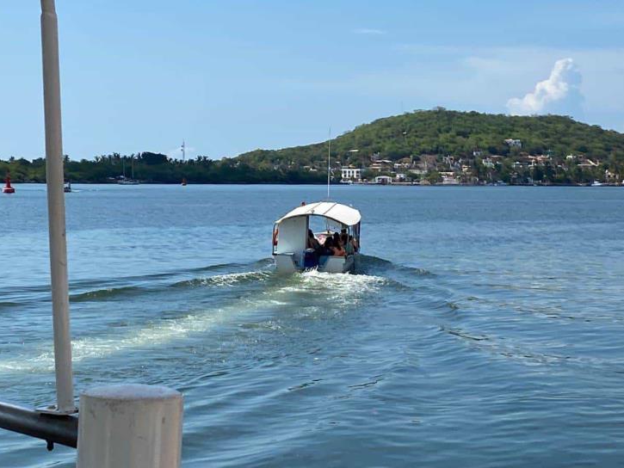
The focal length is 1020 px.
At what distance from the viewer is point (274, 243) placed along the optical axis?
36.2 meters

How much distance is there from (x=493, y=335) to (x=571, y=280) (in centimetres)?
1548

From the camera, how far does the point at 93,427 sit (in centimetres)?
353

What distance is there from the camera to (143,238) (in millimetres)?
63253

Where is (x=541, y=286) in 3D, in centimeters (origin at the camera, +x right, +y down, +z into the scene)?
(793, 183, 3569)

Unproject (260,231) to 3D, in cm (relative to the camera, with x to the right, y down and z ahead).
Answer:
(-370, -15, 7335)

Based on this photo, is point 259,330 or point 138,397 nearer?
point 138,397

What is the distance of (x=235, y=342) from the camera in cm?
2102

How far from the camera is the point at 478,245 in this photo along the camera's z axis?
60146 mm

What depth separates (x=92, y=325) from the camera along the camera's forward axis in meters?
23.3

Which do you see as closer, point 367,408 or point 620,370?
point 367,408

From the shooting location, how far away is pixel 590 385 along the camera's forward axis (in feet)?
57.3

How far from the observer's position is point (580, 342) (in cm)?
2232

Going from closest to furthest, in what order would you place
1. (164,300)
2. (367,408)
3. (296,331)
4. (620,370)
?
(367,408) → (620,370) → (296,331) → (164,300)

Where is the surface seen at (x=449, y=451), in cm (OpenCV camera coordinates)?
(177, 280, 1325)

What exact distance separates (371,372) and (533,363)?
3.40 metres

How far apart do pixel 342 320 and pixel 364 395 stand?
8547mm

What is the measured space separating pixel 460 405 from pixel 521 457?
2.66m

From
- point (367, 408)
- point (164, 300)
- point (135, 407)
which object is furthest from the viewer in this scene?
point (164, 300)

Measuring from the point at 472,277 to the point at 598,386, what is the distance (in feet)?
72.4

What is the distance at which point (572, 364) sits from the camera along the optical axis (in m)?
19.5

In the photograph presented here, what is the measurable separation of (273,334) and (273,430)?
847cm

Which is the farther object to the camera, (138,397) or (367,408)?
(367,408)
